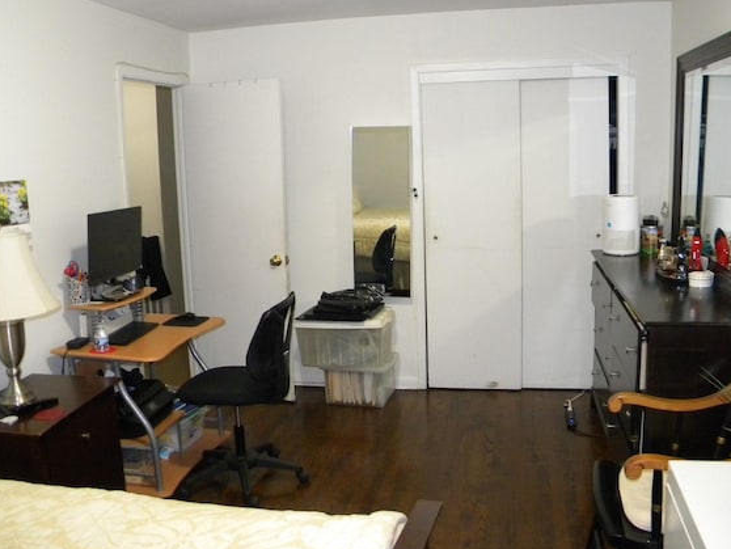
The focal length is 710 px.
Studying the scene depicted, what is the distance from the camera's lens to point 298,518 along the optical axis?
1936 millimetres

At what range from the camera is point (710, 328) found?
8.42 ft

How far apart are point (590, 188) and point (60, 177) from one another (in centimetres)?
302

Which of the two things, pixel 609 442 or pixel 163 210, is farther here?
pixel 163 210

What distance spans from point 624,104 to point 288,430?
9.22ft

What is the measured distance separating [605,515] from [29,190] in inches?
110

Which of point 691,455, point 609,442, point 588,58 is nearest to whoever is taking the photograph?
point 691,455

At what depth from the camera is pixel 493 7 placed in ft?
14.0

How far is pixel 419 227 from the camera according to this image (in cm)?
461

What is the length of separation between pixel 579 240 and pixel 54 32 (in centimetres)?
317

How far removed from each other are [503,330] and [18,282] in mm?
2964

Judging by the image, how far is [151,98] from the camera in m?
5.35

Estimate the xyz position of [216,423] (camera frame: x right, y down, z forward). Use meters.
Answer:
(-0.84, 0.84, 4.06)

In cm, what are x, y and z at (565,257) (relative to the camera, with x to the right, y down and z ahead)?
(127, -11, 449)

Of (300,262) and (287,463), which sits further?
(300,262)

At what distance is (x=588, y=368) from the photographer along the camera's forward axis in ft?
15.1

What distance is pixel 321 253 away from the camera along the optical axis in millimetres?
4806

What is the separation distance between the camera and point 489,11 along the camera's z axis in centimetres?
434

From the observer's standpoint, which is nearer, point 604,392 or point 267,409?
point 604,392

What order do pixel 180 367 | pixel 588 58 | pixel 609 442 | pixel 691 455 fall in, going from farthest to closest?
pixel 180 367, pixel 588 58, pixel 609 442, pixel 691 455

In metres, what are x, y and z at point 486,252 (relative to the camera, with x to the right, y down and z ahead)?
(0.78, -0.14, 4.57)

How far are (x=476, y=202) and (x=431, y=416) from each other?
4.50ft

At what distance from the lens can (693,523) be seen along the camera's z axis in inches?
66.2
